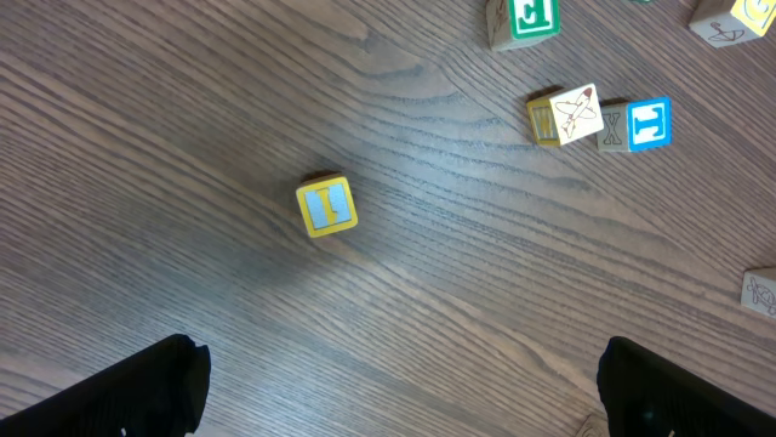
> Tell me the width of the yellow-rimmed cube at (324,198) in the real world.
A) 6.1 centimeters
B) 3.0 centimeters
B)
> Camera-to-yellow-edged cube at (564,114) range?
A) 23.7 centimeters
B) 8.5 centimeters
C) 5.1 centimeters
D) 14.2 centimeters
A)
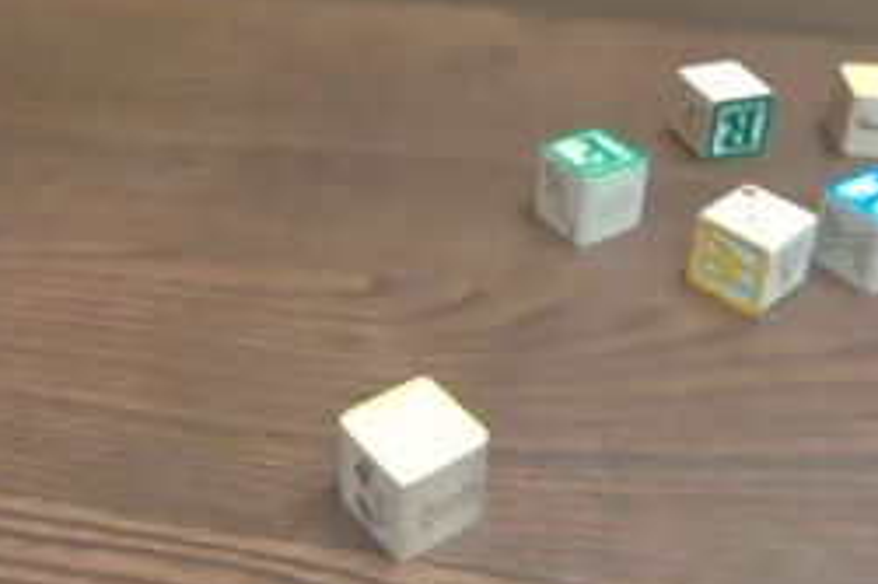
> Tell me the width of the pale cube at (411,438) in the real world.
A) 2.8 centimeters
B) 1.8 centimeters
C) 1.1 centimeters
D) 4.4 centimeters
D)
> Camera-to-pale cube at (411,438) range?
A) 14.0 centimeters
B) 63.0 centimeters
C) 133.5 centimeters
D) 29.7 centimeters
D)
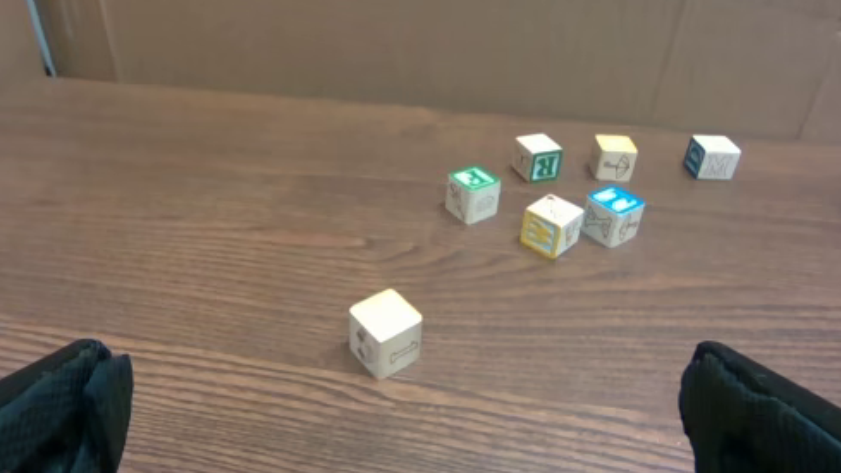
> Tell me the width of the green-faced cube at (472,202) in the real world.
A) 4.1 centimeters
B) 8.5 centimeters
A)
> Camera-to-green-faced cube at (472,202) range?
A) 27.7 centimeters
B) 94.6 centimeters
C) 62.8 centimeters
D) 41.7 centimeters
D)
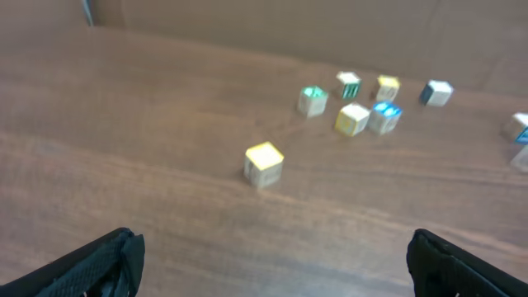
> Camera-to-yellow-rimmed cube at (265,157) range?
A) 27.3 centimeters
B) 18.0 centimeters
A)
